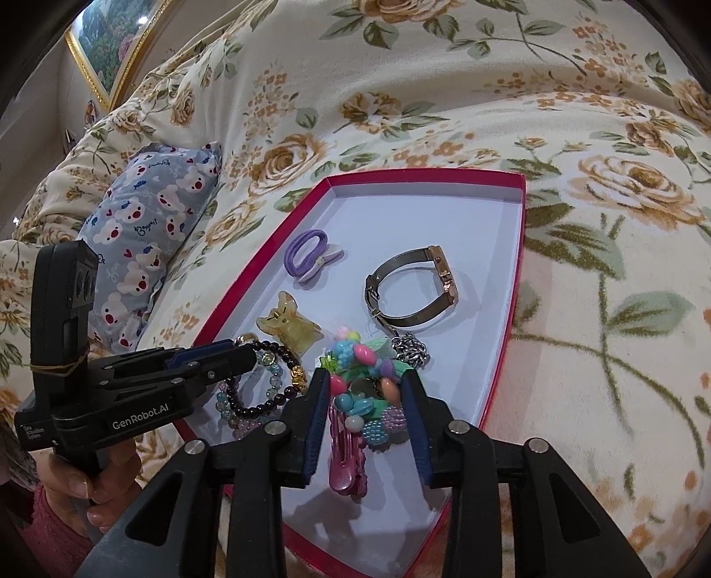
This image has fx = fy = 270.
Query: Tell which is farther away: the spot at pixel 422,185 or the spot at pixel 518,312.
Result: the spot at pixel 422,185
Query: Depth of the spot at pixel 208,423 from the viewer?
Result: around 175 mm
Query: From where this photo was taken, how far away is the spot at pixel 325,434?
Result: around 143 mm
